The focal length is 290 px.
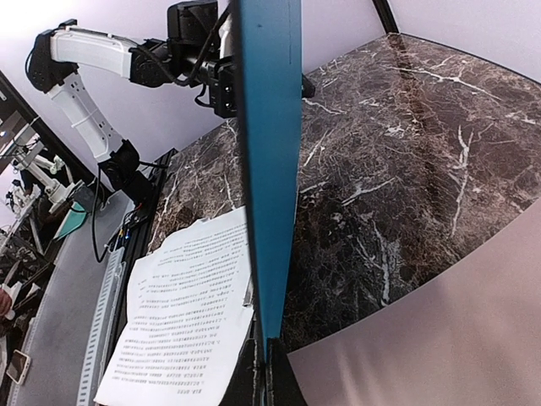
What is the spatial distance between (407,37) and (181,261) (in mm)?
684

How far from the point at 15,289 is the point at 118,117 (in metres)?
0.77

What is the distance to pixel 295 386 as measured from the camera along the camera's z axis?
0.211 ft

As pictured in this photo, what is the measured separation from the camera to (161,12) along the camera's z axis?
0.58 meters

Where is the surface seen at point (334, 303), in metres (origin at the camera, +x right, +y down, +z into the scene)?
(0.067, 0.092, 0.254)

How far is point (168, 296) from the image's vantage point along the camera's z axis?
1.238ft

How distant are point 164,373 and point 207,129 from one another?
2.130 ft

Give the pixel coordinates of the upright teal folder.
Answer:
(268, 169)

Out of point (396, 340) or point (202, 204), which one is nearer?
point (396, 340)

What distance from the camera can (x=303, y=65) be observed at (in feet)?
2.34

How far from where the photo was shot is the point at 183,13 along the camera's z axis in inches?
12.56

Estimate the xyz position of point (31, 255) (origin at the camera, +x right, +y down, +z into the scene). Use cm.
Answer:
(-266.9, 59.2, 257.6)

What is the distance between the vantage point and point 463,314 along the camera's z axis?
0.18 metres

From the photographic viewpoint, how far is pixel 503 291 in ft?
0.55

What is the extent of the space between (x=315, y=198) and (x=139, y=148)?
63.9 cm

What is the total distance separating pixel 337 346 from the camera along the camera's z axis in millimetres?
219

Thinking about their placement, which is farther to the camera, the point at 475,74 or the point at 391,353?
the point at 475,74

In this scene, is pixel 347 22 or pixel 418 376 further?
pixel 347 22
